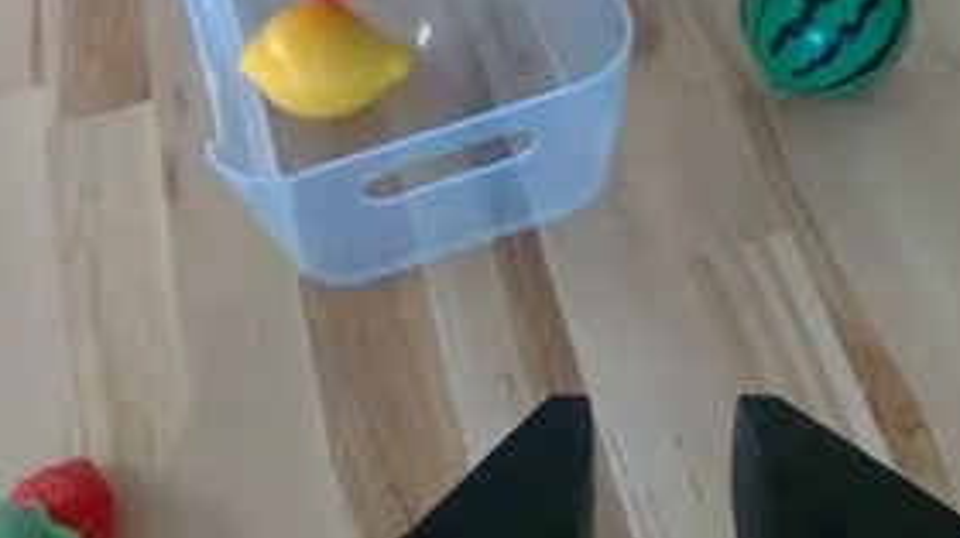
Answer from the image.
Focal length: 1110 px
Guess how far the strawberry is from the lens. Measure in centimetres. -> 33.1
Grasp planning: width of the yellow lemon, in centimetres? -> 4.7
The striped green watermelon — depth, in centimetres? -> 39.5
